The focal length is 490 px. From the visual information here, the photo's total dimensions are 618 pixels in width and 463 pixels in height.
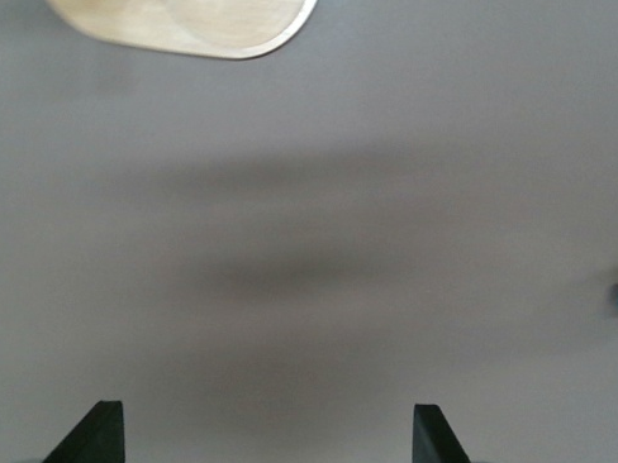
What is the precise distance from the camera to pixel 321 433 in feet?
1.68

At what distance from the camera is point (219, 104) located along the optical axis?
15.92 inches

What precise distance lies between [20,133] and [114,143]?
0.08m

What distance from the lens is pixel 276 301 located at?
0.46m

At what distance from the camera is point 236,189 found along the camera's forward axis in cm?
42.7

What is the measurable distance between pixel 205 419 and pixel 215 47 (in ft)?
1.18

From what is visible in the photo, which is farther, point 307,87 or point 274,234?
point 274,234

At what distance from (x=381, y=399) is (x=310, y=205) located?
0.22 metres

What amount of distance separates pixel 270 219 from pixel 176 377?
0.618 ft

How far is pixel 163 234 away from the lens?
1.432 feet

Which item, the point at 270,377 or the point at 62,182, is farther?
the point at 270,377

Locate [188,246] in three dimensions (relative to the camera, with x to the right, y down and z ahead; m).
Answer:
(-0.109, 0.013, 0.441)

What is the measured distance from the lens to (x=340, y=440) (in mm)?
517

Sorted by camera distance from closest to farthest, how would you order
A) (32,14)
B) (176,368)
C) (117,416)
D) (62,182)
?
1. (117,416)
2. (32,14)
3. (62,182)
4. (176,368)

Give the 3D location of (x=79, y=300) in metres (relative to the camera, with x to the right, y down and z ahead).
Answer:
(-0.214, 0.064, 0.452)

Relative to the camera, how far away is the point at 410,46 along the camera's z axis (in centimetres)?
39.8

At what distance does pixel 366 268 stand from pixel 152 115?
0.759 feet

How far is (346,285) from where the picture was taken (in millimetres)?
462

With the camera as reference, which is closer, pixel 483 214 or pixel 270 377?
pixel 483 214

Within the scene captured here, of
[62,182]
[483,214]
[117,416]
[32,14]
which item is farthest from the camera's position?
[483,214]

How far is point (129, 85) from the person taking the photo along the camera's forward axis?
1.298ft

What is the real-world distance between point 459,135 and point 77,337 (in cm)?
39.7

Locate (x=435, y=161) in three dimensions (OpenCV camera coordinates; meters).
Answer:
(0.110, -0.061, 0.429)
